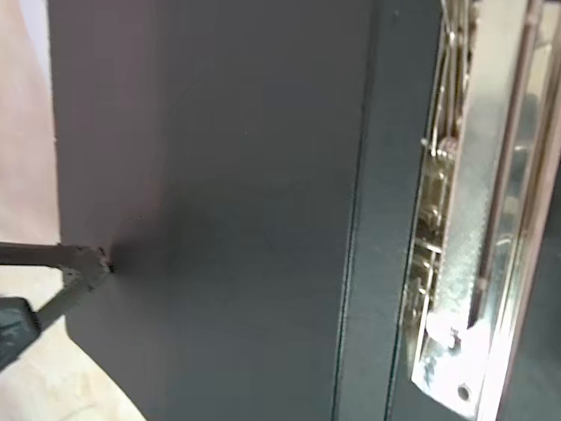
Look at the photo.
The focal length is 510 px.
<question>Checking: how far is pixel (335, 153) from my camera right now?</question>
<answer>About 15.0 centimeters.</answer>
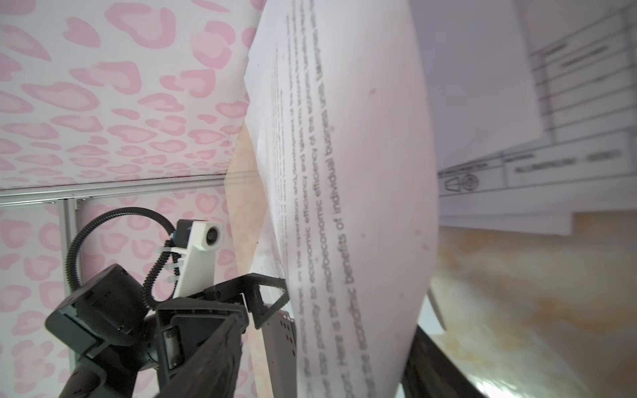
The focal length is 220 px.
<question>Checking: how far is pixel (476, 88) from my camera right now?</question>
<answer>About 8.2 centimeters.</answer>
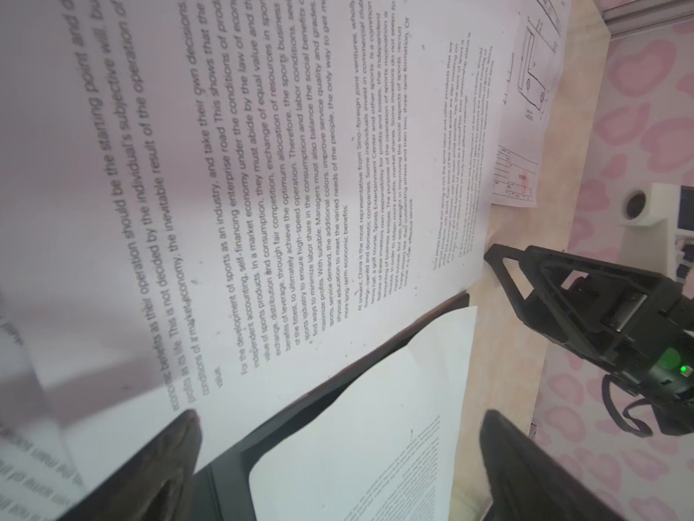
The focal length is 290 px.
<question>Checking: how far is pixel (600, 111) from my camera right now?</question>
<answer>About 50.6 centimeters.</answer>
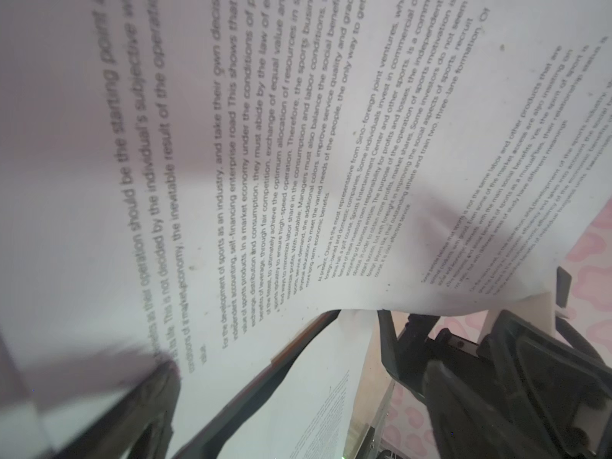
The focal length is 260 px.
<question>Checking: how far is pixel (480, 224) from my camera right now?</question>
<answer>About 15.7 centimeters.</answer>
